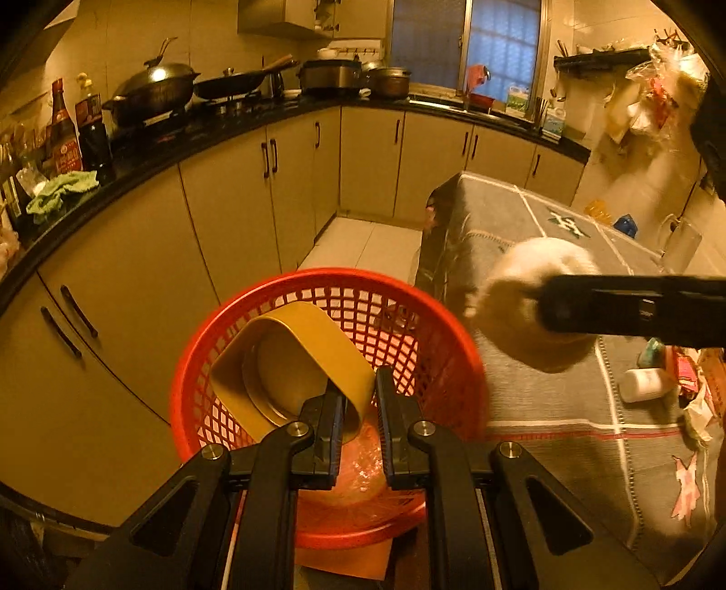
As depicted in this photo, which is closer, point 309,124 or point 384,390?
point 384,390

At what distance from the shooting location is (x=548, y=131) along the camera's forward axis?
1286 millimetres

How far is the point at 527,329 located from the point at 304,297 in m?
0.196

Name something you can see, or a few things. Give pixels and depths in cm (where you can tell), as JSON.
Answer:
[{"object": "cloth-covered table", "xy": [567, 409], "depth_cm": 15.0}, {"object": "tape roll", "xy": [290, 359], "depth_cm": 13.4}, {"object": "red mesh basket", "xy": [326, 291]}]

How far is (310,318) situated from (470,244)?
24.8 cm

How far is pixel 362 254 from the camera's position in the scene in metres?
1.492

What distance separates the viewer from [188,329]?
2.148ft

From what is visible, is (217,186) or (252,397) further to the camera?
(217,186)

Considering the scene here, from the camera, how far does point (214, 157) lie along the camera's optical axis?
0.580 m

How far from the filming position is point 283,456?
6.7 centimetres

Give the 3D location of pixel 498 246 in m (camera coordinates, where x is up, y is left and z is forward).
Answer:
(0.066, -0.164, 0.298)

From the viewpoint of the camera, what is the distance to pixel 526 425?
145 mm

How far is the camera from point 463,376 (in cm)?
17.4

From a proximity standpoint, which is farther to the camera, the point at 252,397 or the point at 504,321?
the point at 252,397

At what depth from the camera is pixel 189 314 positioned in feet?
2.121

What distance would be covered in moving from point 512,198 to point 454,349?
398 millimetres

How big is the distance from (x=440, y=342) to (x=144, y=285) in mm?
597

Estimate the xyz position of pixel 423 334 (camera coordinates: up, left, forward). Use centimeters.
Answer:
(-2.6, -5.1, 22.0)
